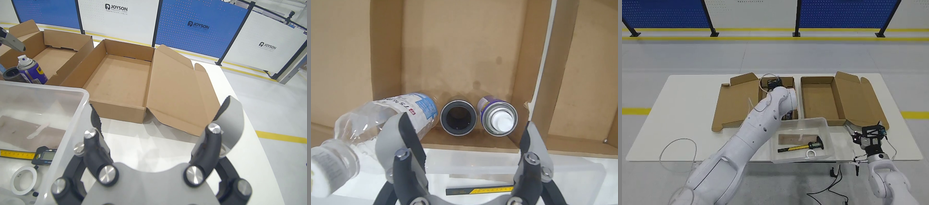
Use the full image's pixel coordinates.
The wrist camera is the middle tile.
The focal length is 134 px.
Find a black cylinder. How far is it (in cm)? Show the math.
Pixel: (458, 117)
Edge pixels: (440, 118), (477, 118)
Size in the image = 477 - 440 = 37 px
True size ~ 5.0 cm
Distance from the camera = focal length * true size / size in the image = 134 * 5.0 / 37 = 18.1 cm
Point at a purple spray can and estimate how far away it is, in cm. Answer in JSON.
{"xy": [500, 119], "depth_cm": 14.8}
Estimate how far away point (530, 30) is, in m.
0.199
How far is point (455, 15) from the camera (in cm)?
21.0
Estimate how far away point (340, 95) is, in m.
0.178
